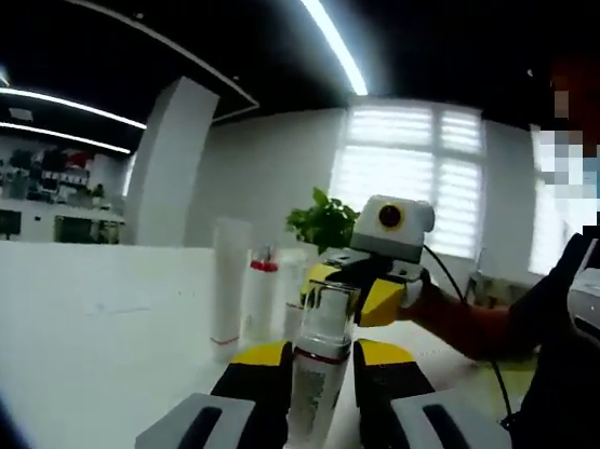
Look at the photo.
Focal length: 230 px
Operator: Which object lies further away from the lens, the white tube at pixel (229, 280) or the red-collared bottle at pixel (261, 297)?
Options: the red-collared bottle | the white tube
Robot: the red-collared bottle
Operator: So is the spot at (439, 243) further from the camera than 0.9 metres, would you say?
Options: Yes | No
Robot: Yes
